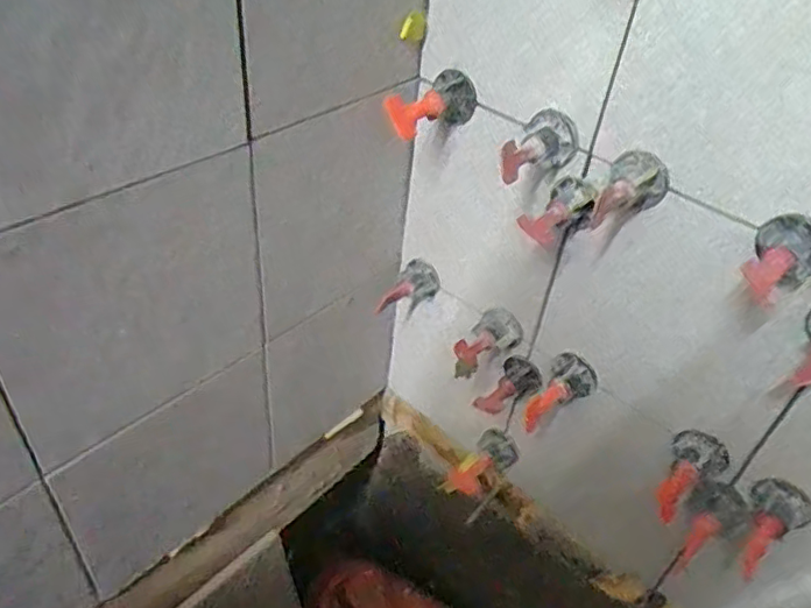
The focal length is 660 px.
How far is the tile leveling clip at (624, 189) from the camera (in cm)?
33.8
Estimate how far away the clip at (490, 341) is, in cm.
46.2
